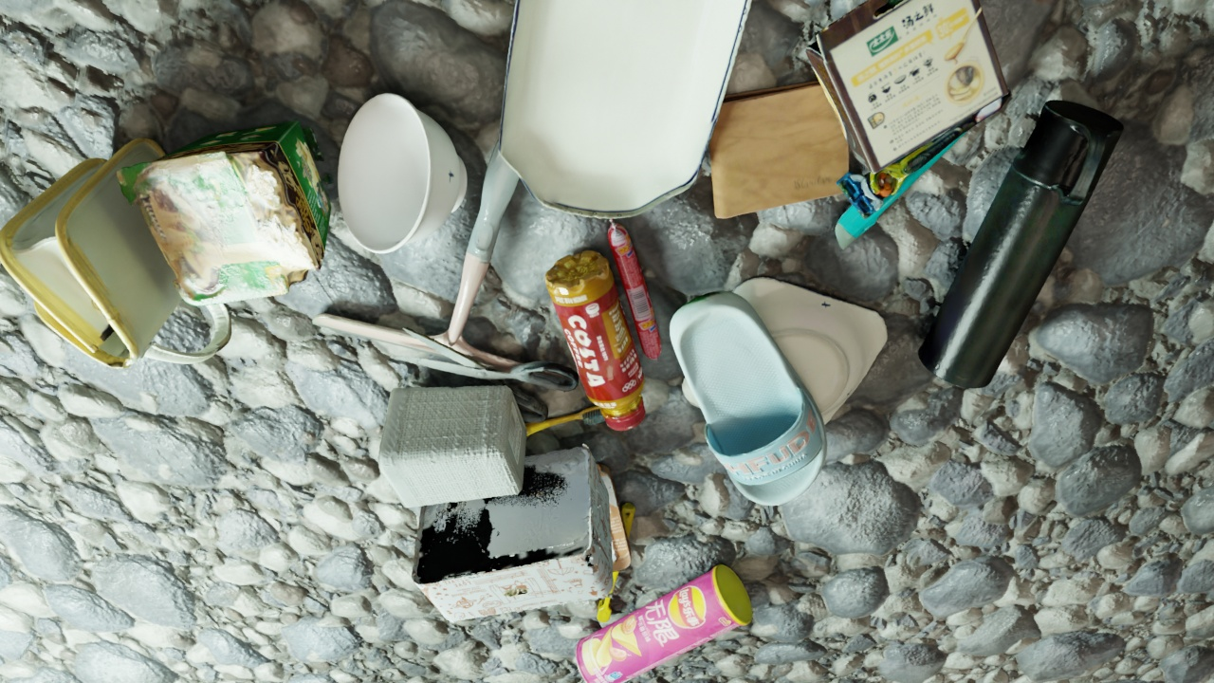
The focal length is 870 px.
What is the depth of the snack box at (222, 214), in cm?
66.8
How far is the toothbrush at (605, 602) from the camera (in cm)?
99.0
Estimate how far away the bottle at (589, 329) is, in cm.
78.4
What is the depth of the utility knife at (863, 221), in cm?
71.5
